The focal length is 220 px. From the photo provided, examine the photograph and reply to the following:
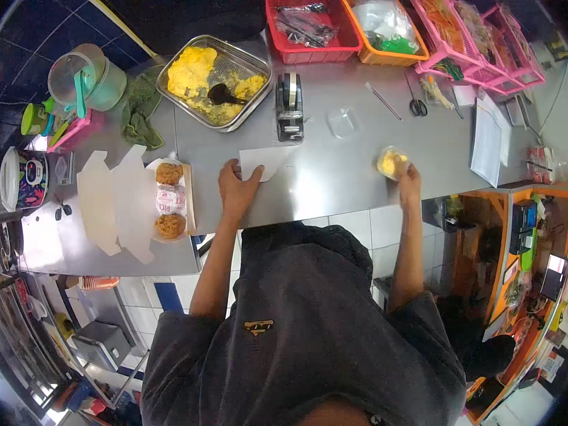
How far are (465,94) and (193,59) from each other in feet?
3.013

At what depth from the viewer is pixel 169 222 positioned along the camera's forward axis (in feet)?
1.586

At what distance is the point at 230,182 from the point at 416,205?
0.419 meters

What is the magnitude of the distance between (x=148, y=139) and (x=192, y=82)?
0.648ft

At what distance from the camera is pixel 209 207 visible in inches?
21.48

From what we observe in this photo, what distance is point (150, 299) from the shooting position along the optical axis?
1428mm

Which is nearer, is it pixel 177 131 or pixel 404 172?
pixel 404 172

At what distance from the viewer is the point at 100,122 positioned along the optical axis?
0.525 meters

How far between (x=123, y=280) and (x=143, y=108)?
5.124ft

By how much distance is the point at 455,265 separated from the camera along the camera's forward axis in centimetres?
120.2

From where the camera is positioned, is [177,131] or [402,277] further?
[177,131]

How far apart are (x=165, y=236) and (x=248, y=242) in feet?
0.798

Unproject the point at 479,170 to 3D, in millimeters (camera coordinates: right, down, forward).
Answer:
(675, -144, 513)

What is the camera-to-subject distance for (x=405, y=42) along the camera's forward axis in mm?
388

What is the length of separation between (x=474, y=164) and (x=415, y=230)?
16.59 inches

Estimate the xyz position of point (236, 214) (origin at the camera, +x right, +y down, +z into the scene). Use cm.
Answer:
(-9.3, 0.3, 41.9)

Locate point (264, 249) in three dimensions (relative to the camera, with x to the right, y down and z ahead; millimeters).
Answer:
(-47, 85, 512)

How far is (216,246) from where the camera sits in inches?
15.66

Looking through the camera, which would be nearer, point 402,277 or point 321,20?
point 402,277

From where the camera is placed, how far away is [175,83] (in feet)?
1.488

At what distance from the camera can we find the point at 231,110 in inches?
18.95
